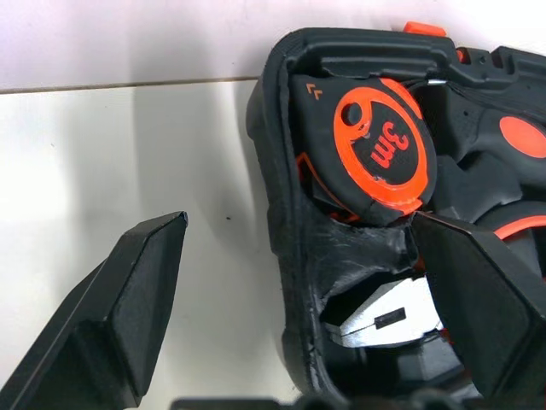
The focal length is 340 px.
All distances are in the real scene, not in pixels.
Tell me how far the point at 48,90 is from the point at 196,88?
0.05 m

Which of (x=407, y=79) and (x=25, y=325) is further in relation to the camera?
(x=407, y=79)

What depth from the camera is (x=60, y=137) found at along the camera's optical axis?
0.355ft

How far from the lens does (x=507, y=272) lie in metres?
0.07

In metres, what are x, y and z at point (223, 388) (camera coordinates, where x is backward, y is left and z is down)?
(-0.105, 0.015, 0.057)

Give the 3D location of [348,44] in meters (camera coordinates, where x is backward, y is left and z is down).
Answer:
(-0.124, -0.028, -0.060)

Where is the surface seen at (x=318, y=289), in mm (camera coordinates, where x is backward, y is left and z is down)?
(-102, -14, 25)

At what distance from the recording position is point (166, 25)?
12.8 centimetres

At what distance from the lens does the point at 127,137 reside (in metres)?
0.11

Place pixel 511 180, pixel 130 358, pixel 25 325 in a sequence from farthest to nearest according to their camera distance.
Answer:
pixel 511 180, pixel 25 325, pixel 130 358

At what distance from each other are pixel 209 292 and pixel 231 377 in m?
0.03

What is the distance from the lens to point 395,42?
0.439 feet

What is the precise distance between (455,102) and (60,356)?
6.28 inches

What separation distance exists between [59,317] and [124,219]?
0.05 m

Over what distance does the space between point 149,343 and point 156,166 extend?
6.1 centimetres

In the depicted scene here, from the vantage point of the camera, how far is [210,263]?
0.11m

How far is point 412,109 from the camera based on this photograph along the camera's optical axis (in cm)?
13.3

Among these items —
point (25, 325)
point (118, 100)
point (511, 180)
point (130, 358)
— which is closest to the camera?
point (130, 358)

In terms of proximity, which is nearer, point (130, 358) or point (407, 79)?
point (130, 358)

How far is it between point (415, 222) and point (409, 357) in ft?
0.15

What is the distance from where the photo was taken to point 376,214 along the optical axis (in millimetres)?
113

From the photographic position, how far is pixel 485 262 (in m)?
0.07

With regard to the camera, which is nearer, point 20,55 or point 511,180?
point 20,55
